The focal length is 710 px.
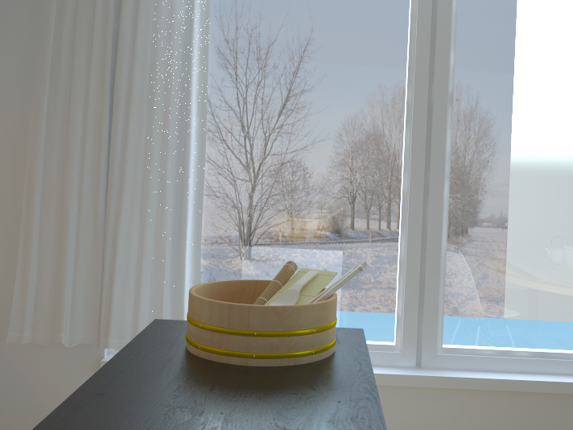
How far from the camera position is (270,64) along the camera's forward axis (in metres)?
3.16

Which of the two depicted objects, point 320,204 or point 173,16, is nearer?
point 173,16

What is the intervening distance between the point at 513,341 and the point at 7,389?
2214mm

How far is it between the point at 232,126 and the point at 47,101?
784 mm

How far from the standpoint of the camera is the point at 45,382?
321 cm

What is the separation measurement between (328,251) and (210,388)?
175 centimetres

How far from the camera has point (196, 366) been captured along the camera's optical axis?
5.42 feet

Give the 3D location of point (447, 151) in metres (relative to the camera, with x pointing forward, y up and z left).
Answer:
(3.13, 0.28, -0.72)

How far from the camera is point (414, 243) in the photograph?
3148 millimetres

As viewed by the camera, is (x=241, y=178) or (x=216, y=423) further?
(x=241, y=178)

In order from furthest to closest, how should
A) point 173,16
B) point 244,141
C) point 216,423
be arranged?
1. point 244,141
2. point 173,16
3. point 216,423

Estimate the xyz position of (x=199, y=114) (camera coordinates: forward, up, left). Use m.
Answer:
(3.07, 0.43, 0.38)

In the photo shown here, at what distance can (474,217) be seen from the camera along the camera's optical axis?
124 inches

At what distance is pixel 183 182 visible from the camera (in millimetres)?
3044

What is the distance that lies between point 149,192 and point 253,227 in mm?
488

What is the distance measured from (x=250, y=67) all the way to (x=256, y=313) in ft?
5.73

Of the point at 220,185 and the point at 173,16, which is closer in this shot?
the point at 173,16

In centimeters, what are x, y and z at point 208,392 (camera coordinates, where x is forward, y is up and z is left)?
(147, -35, 15)

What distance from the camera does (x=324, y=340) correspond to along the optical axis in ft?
5.74

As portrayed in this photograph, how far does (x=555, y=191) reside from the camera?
10.3ft

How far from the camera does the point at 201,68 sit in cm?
306

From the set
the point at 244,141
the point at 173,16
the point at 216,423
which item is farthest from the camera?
the point at 244,141

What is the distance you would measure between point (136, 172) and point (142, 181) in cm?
5
